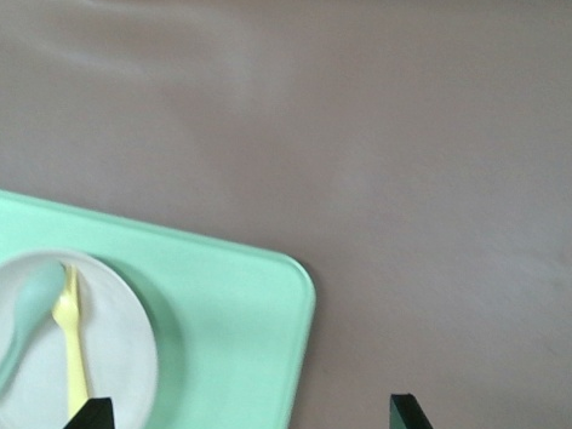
The plate at (124, 341), left or right of the fingertips, and how much? Answer in a sentence.
=> My estimate is 12.8 centimetres to the left.
How far must you still advance to be level with the plate at (124, 341)? Tell me briefly.
=> The plate at (124, 341): 24.5 centimetres.
